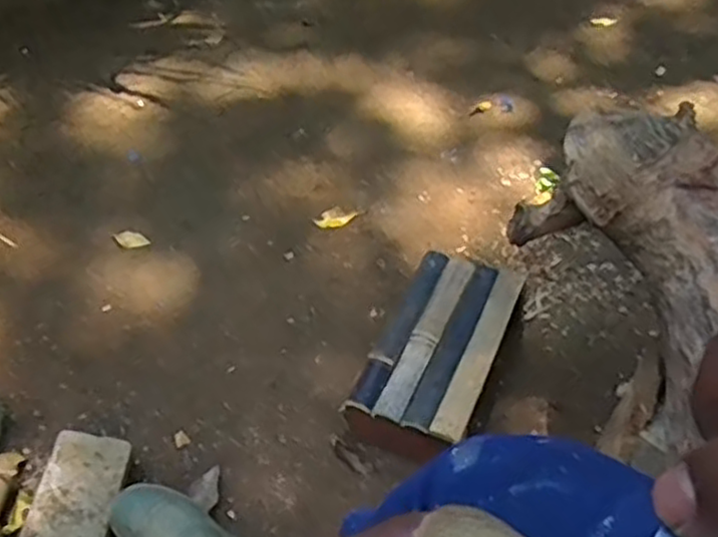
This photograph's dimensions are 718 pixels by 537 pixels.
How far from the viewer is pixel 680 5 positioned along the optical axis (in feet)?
6.953

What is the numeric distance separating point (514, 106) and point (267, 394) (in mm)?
1008

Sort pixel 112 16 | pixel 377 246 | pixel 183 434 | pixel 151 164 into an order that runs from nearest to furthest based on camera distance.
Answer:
1. pixel 183 434
2. pixel 377 246
3. pixel 151 164
4. pixel 112 16

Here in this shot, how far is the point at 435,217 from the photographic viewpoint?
152.0 centimetres

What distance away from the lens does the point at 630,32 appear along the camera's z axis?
6.708 feet

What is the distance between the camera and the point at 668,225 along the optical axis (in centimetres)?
59.2

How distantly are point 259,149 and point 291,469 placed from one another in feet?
2.773

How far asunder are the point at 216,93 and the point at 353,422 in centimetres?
107.2

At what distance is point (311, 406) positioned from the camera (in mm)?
1201

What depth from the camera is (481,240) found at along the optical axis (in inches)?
56.76

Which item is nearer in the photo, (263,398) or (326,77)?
(263,398)

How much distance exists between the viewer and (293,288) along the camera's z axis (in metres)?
1.395

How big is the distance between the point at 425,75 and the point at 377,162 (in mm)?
467

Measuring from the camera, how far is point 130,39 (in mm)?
2183

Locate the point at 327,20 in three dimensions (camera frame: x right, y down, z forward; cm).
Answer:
(-9.7, -76.2, 219.6)

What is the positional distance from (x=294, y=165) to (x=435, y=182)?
0.329m

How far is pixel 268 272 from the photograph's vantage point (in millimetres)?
1430

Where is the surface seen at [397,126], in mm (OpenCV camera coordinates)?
(95, -350, 1765)

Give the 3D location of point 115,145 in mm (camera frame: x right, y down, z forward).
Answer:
(-586, -296, 1722)

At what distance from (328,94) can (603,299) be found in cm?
92.3

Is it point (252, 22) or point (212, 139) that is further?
point (252, 22)

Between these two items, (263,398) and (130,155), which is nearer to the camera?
(263,398)

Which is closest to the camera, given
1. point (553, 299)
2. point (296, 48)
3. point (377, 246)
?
point (553, 299)
